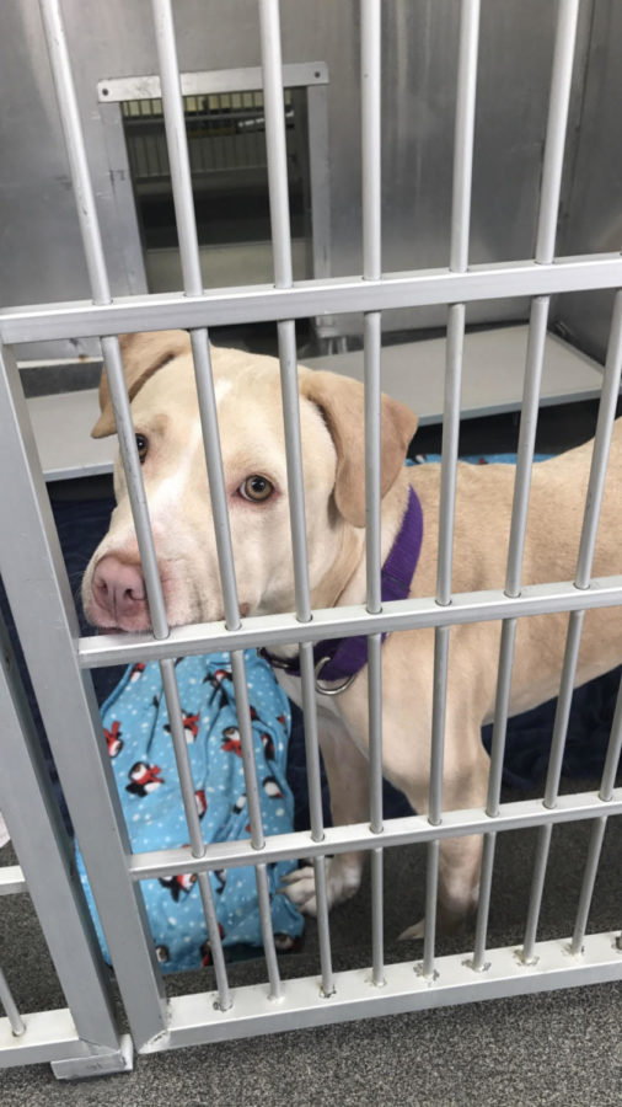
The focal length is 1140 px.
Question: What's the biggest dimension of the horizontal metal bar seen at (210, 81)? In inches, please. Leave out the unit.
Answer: 11.3

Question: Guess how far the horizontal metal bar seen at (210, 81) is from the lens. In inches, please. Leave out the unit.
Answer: 56.1

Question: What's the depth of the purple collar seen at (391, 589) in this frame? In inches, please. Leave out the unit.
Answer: 27.3

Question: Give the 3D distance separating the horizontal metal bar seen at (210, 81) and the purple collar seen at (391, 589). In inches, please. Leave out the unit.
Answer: 38.1

